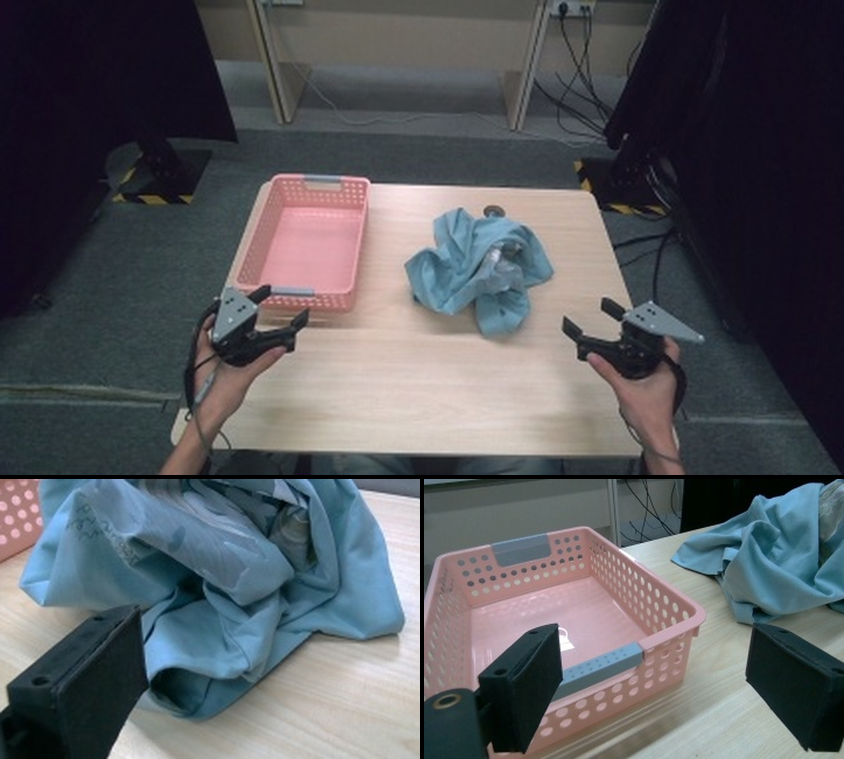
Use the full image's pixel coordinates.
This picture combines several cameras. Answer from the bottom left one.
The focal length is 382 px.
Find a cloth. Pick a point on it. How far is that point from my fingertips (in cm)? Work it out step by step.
Where the fingertips would meet: at (291, 620), depth ≈ 11.2 cm
Cloth: at (224, 546), depth ≈ 21.9 cm
Forward = object depth - fingertip depth = 21.9 - 11.2 = 10.7 cm
Right of the fingertips ≈ -3.0 cm
Down from the fingertips ≈ -3.6 cm
Distance = √(forward² + right² + down²) = √(10.7² + (-3.0)² + (-3.6)²) = 11.7 cm
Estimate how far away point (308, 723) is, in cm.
23.3
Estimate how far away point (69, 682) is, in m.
0.07
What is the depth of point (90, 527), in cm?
22.2
